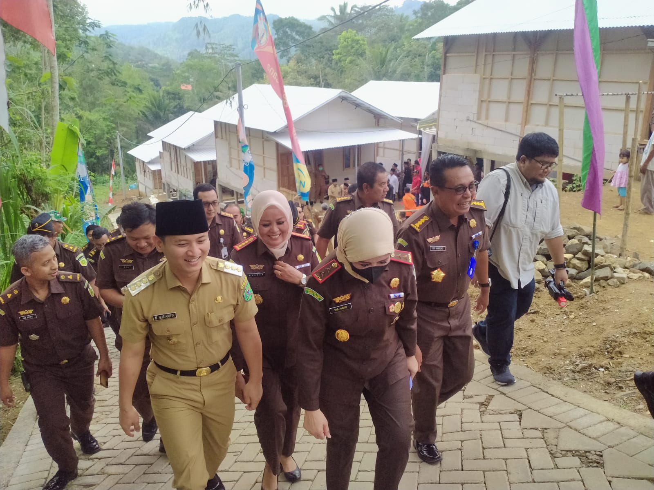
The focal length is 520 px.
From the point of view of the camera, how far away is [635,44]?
37.9 ft

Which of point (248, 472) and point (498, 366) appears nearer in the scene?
point (248, 472)

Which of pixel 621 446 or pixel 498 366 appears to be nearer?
pixel 621 446

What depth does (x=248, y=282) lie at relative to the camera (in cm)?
300

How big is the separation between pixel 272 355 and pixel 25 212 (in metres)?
6.39

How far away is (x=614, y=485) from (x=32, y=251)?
146 inches

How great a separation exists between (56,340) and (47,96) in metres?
17.8

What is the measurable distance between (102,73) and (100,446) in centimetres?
3061

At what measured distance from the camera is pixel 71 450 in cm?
359

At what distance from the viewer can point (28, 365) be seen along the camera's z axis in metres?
3.50

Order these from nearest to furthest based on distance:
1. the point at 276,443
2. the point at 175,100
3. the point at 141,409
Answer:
1. the point at 276,443
2. the point at 141,409
3. the point at 175,100

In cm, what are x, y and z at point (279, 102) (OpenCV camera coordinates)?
(-189, -571, 2091)

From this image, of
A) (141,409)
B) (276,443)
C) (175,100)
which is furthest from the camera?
(175,100)

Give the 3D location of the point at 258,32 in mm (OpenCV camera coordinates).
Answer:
(-1248, -3903, 9602)

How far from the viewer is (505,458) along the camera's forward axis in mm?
3260

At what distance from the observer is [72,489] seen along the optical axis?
11.7 ft

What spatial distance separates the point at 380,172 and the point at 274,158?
51.0 feet

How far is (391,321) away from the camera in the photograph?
2791 millimetres

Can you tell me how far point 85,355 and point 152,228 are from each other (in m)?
1.01

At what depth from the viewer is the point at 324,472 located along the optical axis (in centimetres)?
346

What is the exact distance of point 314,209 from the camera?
1842 centimetres

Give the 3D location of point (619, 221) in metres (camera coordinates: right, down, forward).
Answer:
(5.33, -0.43, 9.55)

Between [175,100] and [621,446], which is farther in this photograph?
[175,100]
